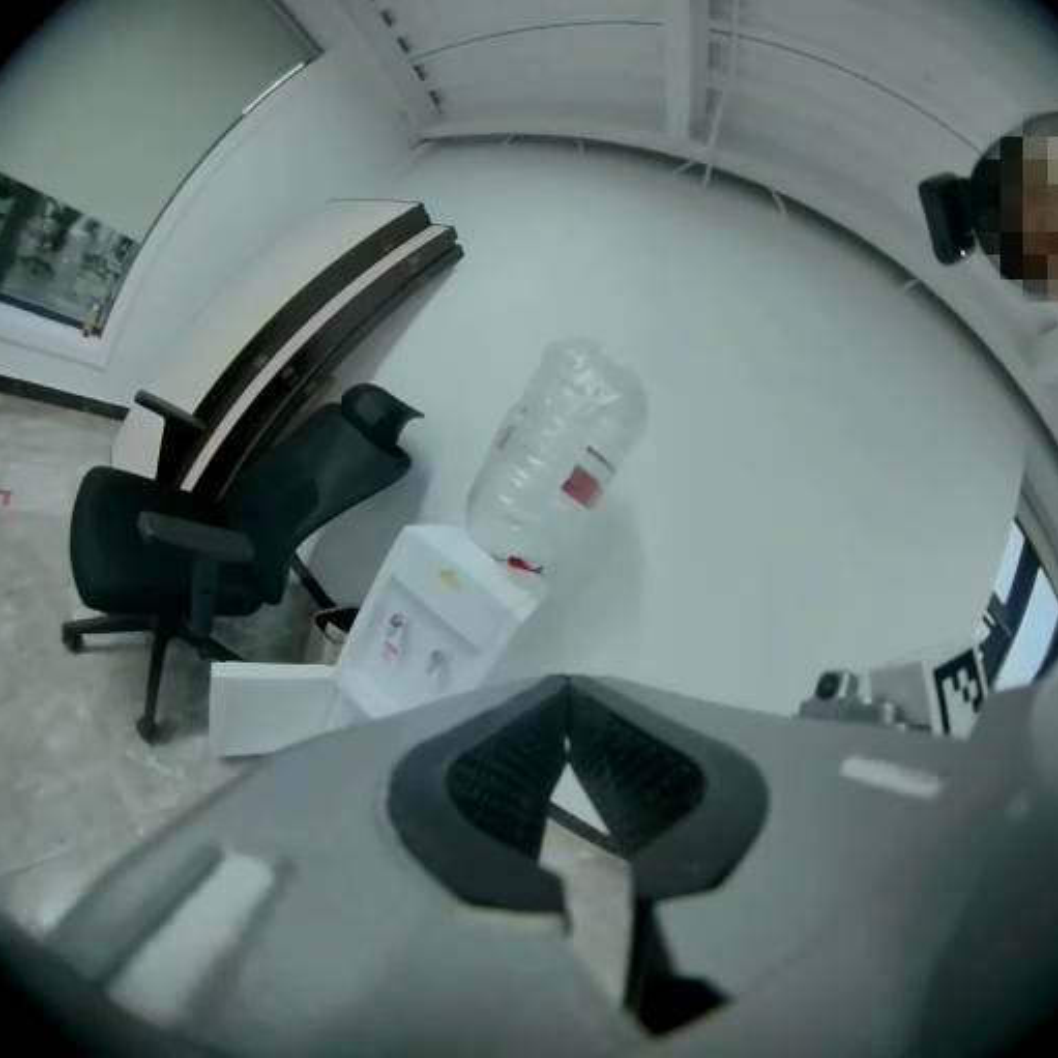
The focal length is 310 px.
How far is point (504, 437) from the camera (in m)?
0.60
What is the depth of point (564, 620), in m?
0.94
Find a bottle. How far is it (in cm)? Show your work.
Position in the image: (562, 446)
Edge pixels: (493, 556), (613, 360)
Span in the image = √((613 - 493)² + (556 - 360)²) = 230 px
Real span ≈ 43.6 cm
Distance from the camera = focal length × real span / span in the image = 310 × 43.6 / 230 = 58.8 cm
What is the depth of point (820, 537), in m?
0.78
